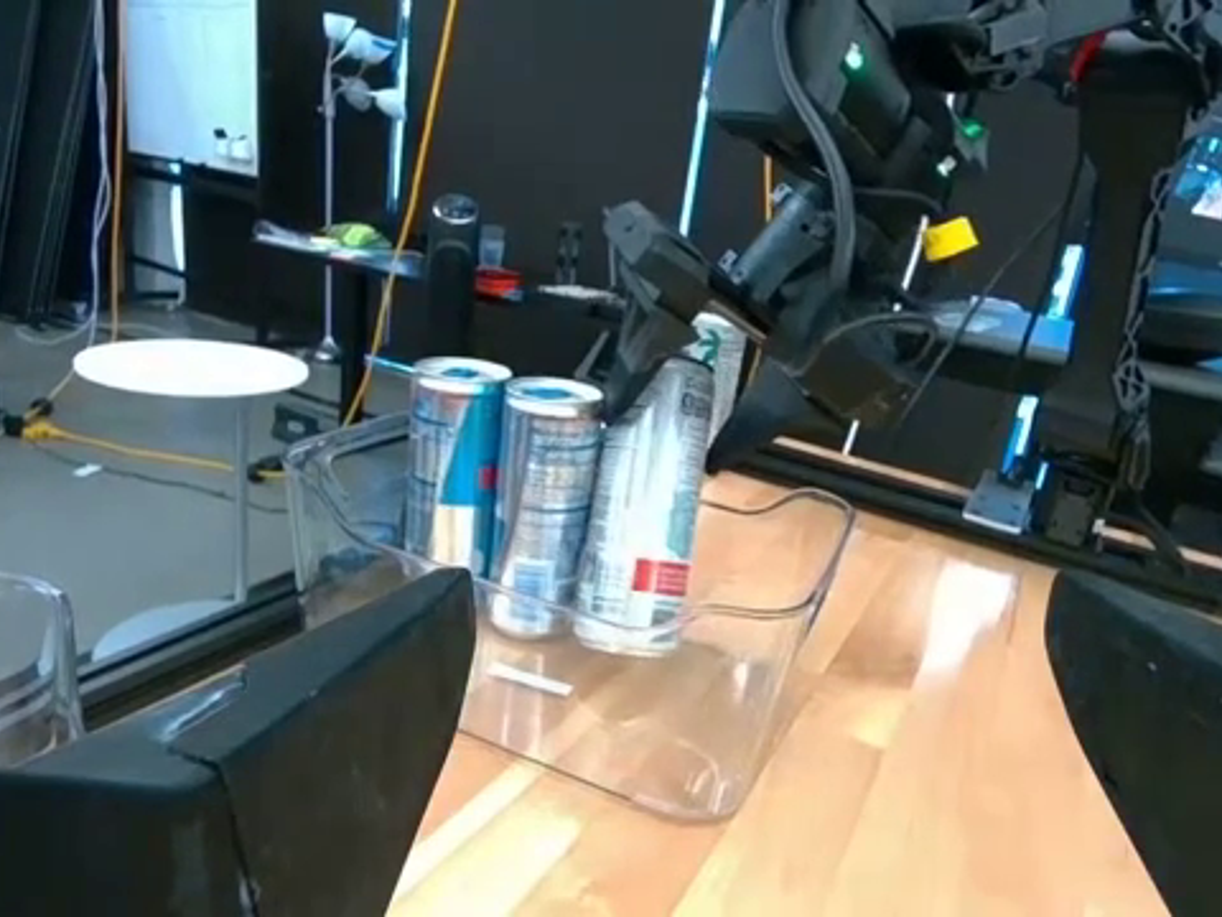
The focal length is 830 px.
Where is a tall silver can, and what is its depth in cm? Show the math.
Position in the image: (653, 513)
Endpoints: (594, 492), (697, 509)
Apparent size = √((697 - 594)² + (509 - 492)²) = 104 px
Physical size ≈ 5.0 cm
Depth = focal length · physical size / apparent size = 830 · 5.0 / 104 = 39.9 cm
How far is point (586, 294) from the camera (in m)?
2.515
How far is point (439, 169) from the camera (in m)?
2.901
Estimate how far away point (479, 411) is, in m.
0.398
